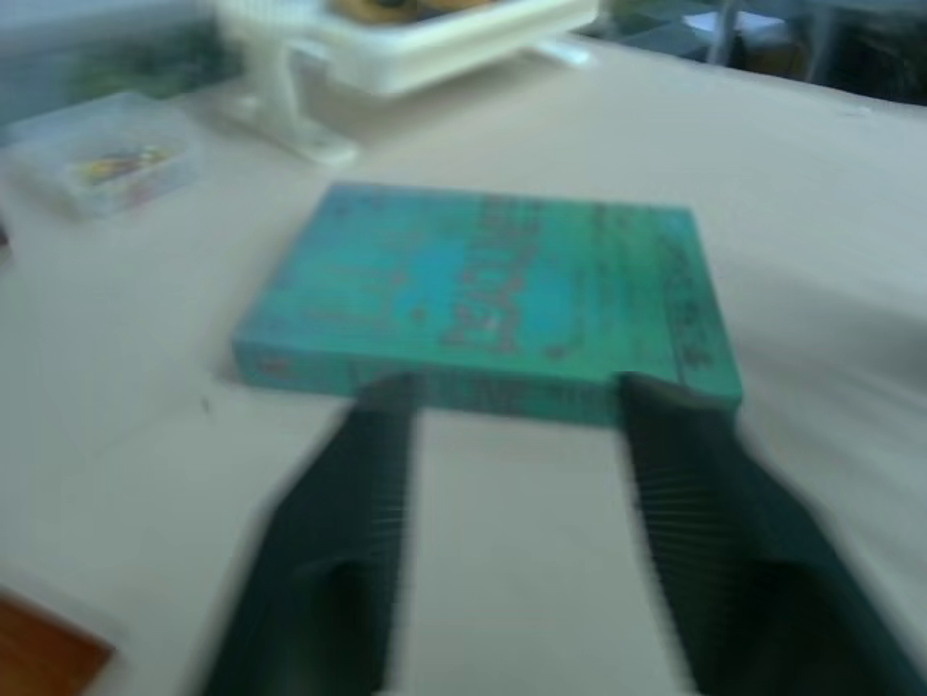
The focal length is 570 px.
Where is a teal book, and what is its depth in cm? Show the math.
Location: (516, 300)
Edge pixels: (265, 287), (721, 323)
Span in pixels = √((721 - 265)² + (323 - 287)²) = 457 px
True span ≈ 24.6 cm
Depth = focal length × true span / span in pixels = 570 × 24.6 / 457 = 30.7 cm
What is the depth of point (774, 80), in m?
0.627
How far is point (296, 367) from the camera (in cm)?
29.0
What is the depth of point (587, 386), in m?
0.265
